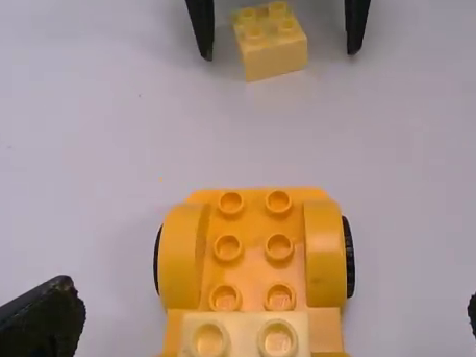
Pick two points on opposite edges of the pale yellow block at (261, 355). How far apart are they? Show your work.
Physical size ≈ 3.1 cm
Opposite edges: (178, 355), (310, 355)
Size in pixels = 310 - 178 = 132 px
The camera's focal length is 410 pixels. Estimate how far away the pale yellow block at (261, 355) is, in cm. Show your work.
Distance = focal length × physical size / size in pixels = 410 × 3.1 / 132 = 9.6 cm
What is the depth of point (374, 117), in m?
0.19
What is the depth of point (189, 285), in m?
0.12
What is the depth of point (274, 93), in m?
0.20
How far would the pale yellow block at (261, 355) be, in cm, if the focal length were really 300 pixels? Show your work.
Distance = focal length × physical size / size in pixels = 300 × 3.1 / 132 = 7.0 cm
